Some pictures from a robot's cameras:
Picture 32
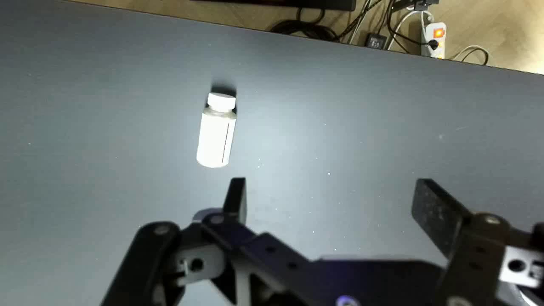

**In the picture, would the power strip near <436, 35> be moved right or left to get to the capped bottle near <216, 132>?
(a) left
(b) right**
a

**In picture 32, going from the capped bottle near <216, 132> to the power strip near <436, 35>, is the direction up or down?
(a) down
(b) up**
b

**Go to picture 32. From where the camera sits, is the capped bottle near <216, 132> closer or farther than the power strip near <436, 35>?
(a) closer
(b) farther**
a

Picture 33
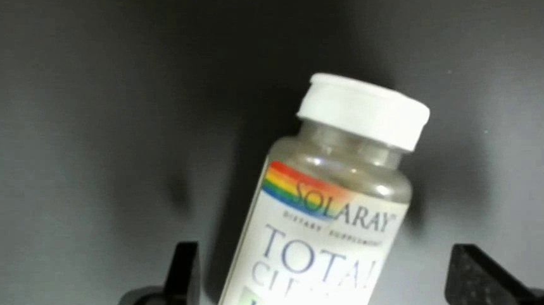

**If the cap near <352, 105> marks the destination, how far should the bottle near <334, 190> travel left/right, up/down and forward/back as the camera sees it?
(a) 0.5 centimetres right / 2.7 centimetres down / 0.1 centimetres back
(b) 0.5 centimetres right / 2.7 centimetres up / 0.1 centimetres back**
b

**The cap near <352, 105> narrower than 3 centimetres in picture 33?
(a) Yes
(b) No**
a

